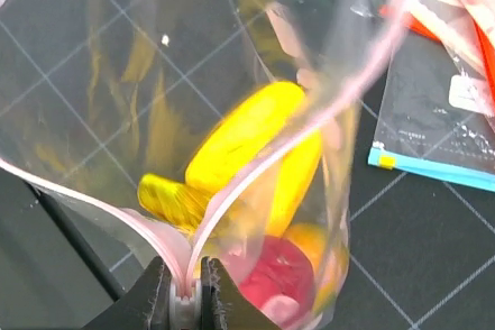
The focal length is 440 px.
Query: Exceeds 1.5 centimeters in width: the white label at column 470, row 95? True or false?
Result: true
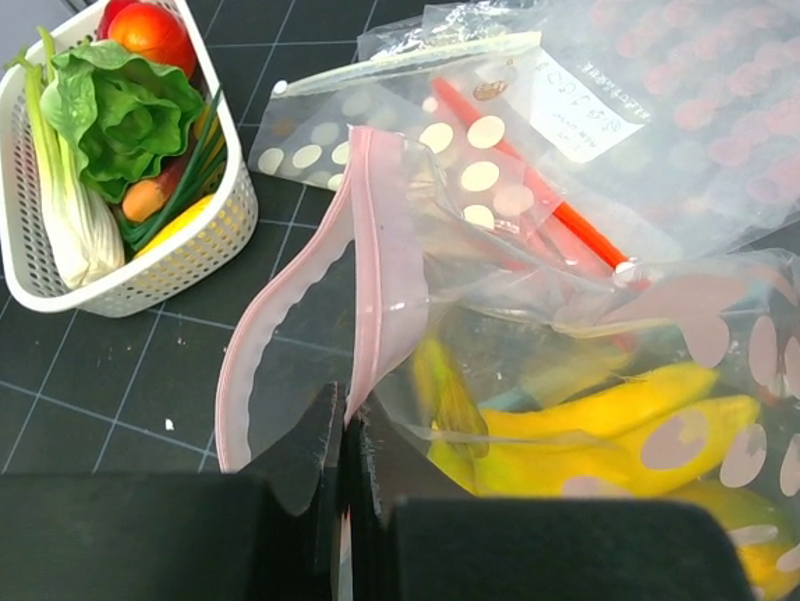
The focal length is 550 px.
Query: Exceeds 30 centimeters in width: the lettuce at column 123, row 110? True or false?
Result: false
